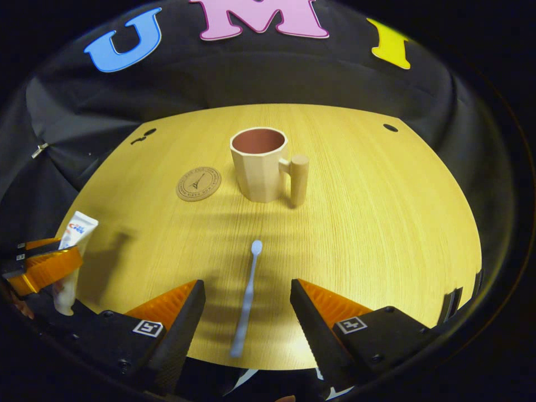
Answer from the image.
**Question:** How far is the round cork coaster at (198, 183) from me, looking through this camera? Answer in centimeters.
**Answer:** 32.9 centimeters.

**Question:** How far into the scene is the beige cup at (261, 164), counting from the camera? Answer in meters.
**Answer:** 0.215 meters.

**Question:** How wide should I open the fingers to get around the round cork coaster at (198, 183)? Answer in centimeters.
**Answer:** 9.0 centimeters.

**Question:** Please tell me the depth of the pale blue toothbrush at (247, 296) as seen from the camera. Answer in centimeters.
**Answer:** 19.6 centimeters.

